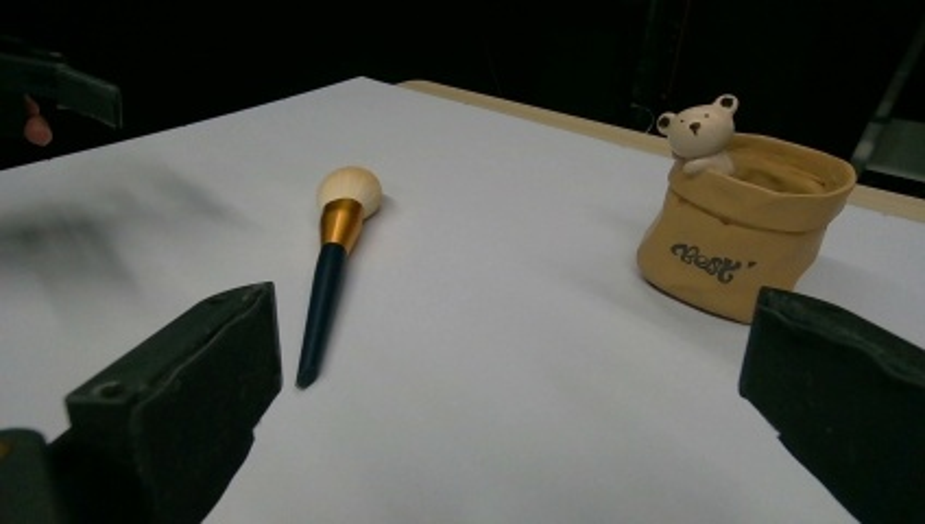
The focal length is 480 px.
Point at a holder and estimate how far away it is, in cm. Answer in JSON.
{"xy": [751, 232], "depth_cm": 21.7}
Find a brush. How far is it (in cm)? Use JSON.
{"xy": [330, 263], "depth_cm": 27.6}
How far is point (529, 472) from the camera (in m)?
0.183
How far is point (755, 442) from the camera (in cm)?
18.9
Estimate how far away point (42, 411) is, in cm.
21.6
